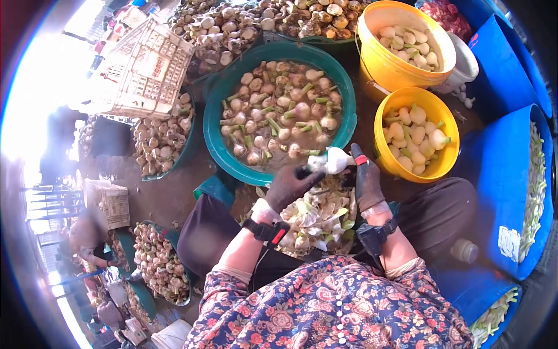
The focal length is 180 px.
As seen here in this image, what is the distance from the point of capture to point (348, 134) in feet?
1.653

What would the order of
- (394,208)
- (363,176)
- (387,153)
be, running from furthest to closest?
(394,208)
(387,153)
(363,176)

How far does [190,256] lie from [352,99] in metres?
0.653

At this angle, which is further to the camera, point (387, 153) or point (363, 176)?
point (387, 153)

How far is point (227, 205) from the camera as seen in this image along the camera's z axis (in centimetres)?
56.2

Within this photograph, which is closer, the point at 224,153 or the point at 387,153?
the point at 387,153

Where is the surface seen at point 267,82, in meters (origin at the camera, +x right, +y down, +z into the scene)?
(-0.092, -0.370, 0.610)

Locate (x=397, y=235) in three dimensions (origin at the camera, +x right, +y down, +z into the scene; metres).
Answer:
(0.215, 0.115, 0.306)

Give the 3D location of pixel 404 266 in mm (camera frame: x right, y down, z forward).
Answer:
(229, 177, 279)

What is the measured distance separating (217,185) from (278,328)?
518 millimetres

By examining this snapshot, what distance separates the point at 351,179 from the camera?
0.395m

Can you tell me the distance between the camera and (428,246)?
0.303 m

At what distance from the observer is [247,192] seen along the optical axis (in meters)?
0.753

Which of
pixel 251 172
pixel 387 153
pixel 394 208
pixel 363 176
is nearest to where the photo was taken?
pixel 363 176

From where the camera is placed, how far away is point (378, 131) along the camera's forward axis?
41.0 cm

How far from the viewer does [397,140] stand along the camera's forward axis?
49.6cm

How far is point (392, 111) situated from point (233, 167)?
1.891 feet

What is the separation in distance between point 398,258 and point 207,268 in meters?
0.449

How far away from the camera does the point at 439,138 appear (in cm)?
38.3

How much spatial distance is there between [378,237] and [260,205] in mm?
245

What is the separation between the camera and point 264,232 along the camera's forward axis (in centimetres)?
34.2

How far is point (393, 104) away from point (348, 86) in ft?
0.511
